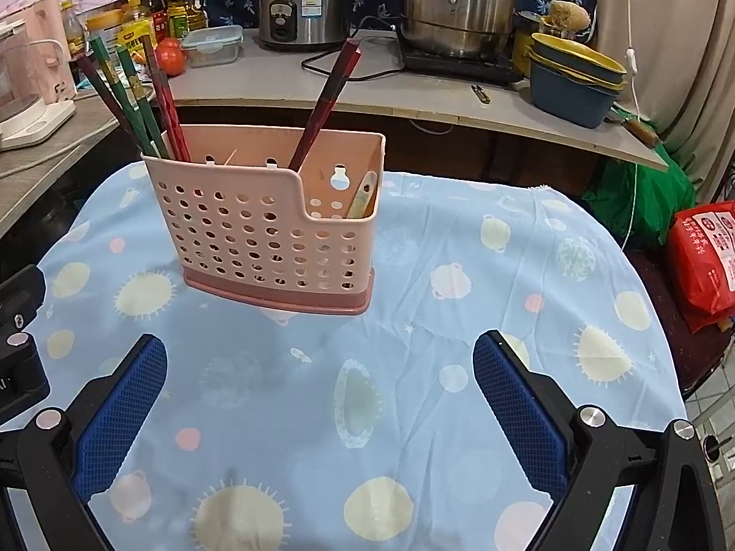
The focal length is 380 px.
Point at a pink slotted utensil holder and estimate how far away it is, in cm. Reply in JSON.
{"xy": [261, 234], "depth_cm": 28.9}
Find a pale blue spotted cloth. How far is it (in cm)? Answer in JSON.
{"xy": [312, 466], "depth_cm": 23.1}
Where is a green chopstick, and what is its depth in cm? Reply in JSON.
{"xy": [128, 104], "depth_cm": 24.3}
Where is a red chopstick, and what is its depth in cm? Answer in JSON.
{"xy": [350, 51], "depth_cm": 24.8}
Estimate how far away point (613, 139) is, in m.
0.596
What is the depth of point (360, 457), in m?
0.235
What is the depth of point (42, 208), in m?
0.565
